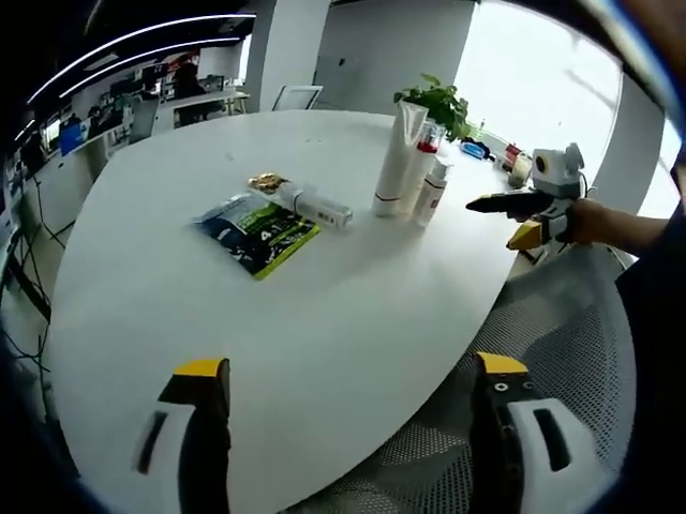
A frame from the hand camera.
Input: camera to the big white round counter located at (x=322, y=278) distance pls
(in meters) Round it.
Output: 0.26 meters, roughly.
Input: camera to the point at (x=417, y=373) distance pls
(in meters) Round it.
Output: 0.19 meters, roughly.
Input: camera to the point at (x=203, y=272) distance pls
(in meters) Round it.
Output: 0.23 meters, roughly.
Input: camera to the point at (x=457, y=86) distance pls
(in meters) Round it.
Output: 1.74 meters, roughly.
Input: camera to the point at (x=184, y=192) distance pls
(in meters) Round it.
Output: 0.33 meters, roughly.
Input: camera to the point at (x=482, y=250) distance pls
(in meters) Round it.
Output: 0.36 meters, roughly.
